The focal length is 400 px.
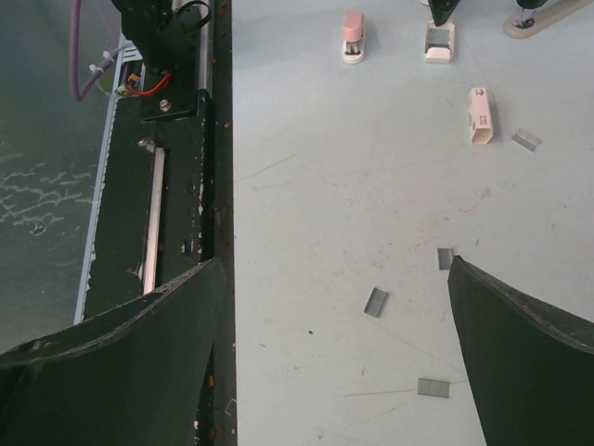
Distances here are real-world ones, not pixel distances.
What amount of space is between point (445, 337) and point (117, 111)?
47.2cm

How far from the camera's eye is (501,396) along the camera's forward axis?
0.316 ft

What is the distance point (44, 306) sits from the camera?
43.1 cm

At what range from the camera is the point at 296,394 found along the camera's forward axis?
35.0 cm

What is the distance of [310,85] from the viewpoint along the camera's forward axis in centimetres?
49.9

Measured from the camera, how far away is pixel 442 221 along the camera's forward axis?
0.390 meters

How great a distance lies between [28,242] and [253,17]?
0.403 metres

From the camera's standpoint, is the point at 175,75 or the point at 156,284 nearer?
the point at 156,284

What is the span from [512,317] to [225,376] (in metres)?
0.327

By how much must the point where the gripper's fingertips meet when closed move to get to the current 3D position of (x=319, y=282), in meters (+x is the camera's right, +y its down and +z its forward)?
(0.008, 0.041, 0.240)

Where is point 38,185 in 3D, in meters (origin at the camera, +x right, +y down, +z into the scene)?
(-0.303, -0.044, 0.503)

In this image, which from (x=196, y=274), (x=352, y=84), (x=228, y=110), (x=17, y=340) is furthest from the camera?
(x=228, y=110)

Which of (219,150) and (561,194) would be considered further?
(219,150)

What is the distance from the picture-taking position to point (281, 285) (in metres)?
0.395

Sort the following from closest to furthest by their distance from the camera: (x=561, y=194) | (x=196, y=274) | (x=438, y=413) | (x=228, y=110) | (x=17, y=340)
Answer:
(x=196, y=274)
(x=438, y=413)
(x=561, y=194)
(x=17, y=340)
(x=228, y=110)

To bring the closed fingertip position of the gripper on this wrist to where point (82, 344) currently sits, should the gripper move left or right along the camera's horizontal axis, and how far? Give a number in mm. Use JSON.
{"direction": "left", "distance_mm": 54}

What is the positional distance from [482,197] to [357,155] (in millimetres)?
140

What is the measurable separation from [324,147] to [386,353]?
9.17 inches

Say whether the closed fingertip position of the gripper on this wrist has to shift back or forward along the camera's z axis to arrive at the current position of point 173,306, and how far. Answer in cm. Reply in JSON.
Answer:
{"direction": "back", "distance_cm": 4.2}

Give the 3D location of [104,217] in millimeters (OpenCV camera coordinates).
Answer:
(-210, -6, 463)

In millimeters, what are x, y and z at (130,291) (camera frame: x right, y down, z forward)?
(-165, 68, 417)

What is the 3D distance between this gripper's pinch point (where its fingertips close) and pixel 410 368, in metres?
0.235

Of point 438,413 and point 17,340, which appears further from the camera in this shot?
point 17,340

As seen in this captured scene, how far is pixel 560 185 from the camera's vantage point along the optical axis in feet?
1.251

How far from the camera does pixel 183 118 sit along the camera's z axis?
510mm

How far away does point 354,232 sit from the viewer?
0.404 meters

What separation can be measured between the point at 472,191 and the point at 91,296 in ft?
1.318
